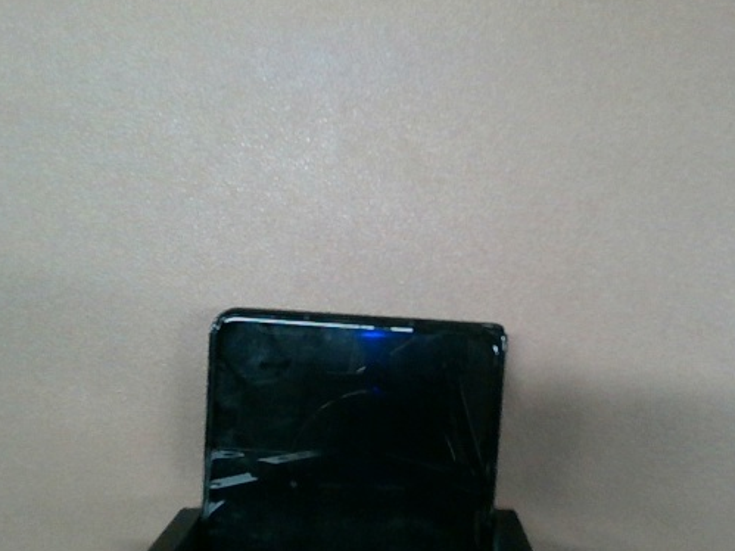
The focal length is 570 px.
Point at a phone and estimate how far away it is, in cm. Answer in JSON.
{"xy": [354, 425], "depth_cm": 13.9}
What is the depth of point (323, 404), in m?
0.140
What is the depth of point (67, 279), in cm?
15.3
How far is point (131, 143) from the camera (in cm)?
15.1
